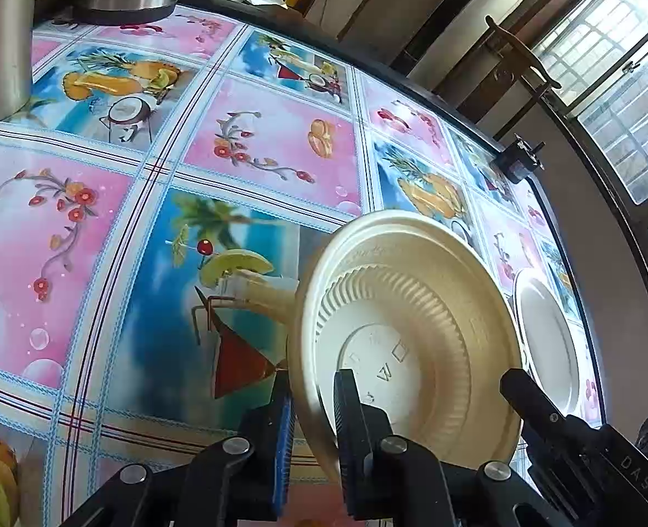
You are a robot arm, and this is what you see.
pixel of the cream ribbed plastic bowl:
(412, 327)
pixel of the glossy fruit-and-flower patterned cloth:
(109, 217)
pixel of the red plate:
red plate not found
